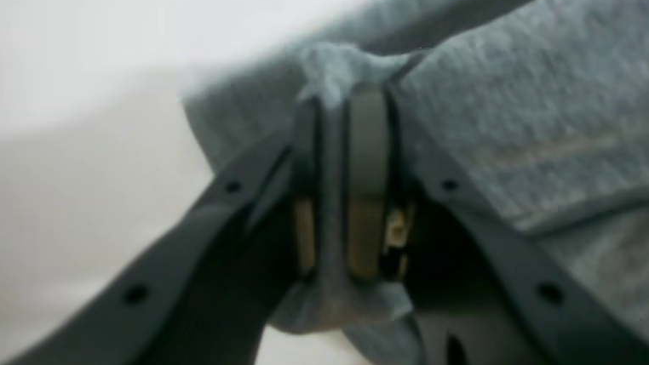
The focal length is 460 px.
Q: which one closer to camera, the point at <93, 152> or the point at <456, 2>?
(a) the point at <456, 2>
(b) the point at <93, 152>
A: a
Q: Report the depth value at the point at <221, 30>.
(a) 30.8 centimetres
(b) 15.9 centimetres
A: b
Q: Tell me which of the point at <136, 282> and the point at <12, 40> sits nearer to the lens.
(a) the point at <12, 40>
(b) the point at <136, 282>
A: b
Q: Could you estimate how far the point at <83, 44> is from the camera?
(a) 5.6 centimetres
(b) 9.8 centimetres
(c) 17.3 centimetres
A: c
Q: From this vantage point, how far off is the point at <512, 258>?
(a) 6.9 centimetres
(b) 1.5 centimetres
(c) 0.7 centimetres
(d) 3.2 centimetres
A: a
